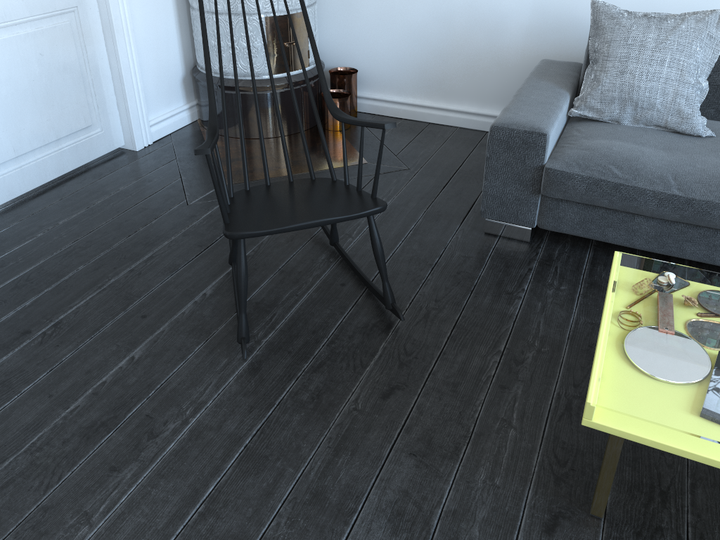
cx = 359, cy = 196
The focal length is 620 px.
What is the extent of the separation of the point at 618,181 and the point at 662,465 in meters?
0.99

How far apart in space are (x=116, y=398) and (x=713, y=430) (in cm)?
1029

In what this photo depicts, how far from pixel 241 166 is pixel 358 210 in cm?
137

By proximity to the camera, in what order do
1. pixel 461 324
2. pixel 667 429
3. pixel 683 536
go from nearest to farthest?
pixel 667 429
pixel 683 536
pixel 461 324

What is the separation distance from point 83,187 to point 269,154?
36.2 inches

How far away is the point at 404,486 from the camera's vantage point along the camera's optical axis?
59.0 inches

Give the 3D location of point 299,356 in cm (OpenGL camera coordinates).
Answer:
(-19, -49, -191)

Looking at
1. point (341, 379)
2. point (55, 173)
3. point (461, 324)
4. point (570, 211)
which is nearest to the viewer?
point (341, 379)

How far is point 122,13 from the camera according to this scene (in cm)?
306

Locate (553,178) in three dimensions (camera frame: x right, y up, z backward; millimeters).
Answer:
(712, 63, -2275)

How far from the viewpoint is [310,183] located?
7.28ft

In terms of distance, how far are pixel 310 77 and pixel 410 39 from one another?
2.02 ft

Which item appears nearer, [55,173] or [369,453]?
[369,453]

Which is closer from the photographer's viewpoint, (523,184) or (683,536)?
(683,536)

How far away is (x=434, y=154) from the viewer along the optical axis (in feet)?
10.7

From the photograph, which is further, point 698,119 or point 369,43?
point 369,43

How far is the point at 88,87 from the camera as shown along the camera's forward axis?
3.07 m

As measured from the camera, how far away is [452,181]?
2.99 metres

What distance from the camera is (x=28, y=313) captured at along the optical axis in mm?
2101

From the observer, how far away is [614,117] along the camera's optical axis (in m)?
2.55

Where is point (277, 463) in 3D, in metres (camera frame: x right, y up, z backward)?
(-0.21, -0.67, -1.56)

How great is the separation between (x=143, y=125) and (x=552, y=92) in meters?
2.10

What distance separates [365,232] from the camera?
2.57m
